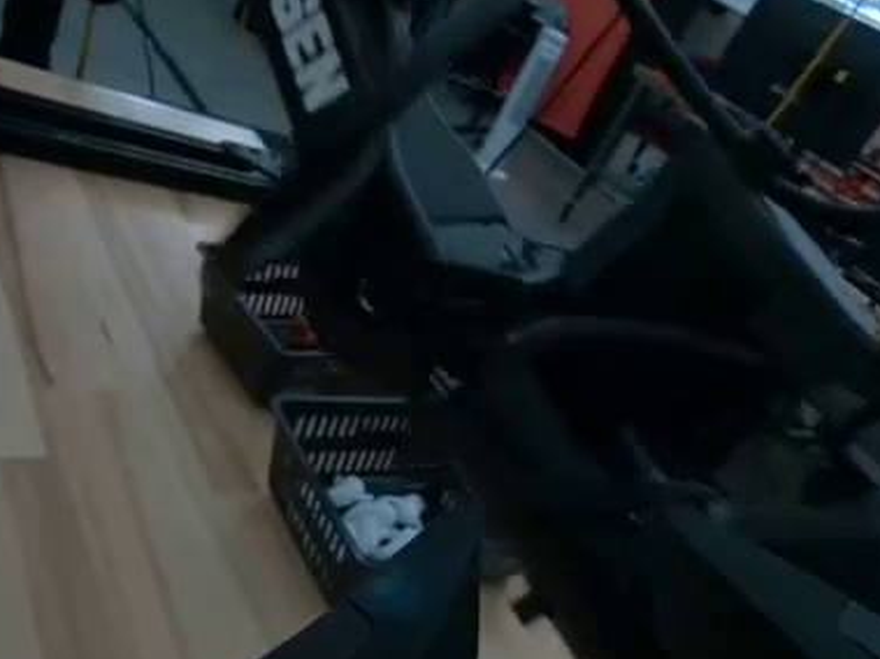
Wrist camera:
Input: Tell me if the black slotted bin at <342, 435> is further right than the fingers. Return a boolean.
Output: false
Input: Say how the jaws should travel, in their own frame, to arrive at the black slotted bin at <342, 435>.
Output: left 9.4 cm, down 10.8 cm, forward 28.7 cm
